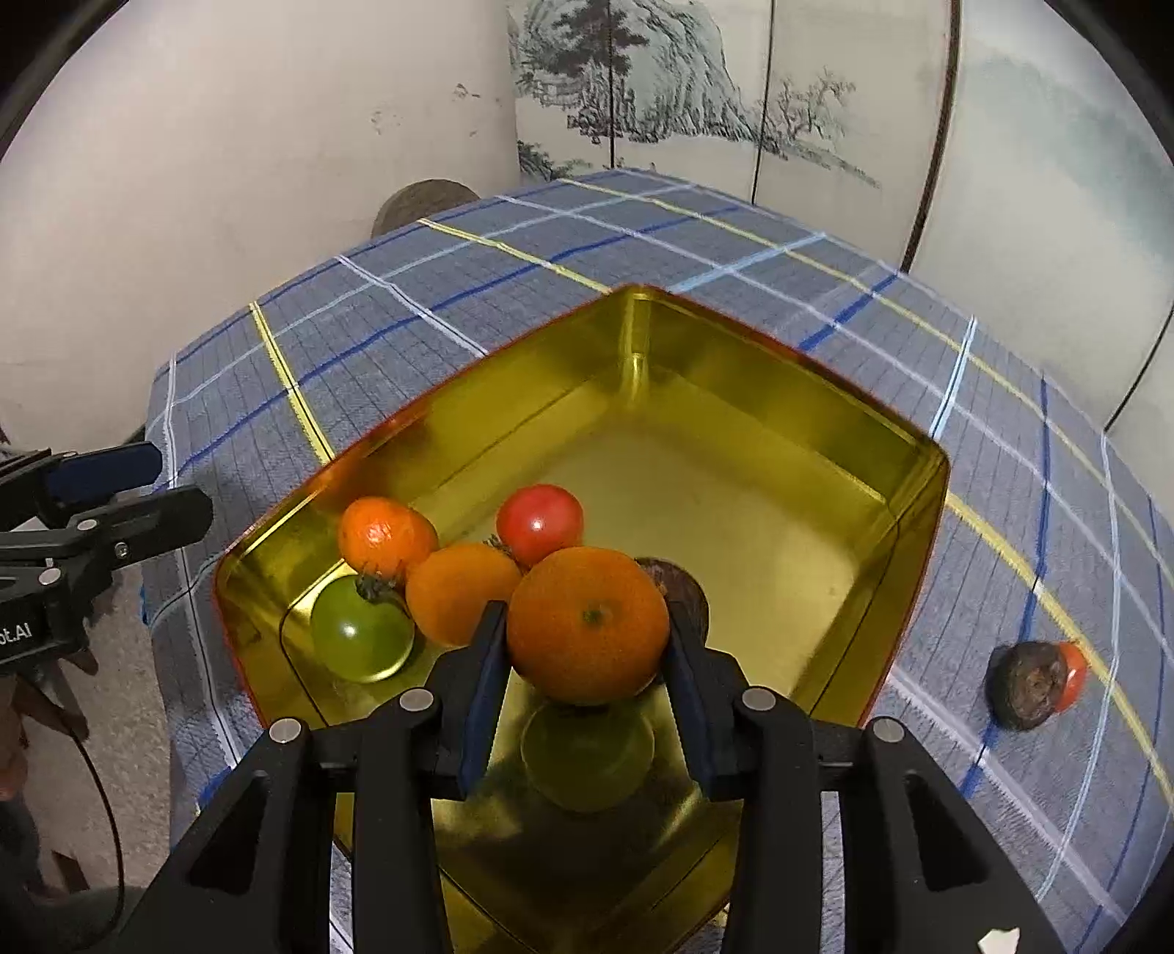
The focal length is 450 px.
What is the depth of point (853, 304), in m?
0.308
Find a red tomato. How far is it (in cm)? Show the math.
Location: (539, 524)
Opposite edges: (499, 542), (579, 502)
Size in pixels = sqrt((579 - 499)^2 + (542 - 502)^2) = 89 px
Real size: about 3.1 cm
Depth = focal length * real size / size in pixels = 450 * 3.1 / 89 = 15.7 cm
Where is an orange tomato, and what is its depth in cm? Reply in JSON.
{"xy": [458, 601], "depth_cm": 13.4}
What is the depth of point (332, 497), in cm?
14.9
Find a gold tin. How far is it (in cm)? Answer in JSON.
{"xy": [730, 329], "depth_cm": 19.3}
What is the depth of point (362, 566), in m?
0.141
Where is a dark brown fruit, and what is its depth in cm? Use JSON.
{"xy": [682, 586], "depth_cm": 14.2}
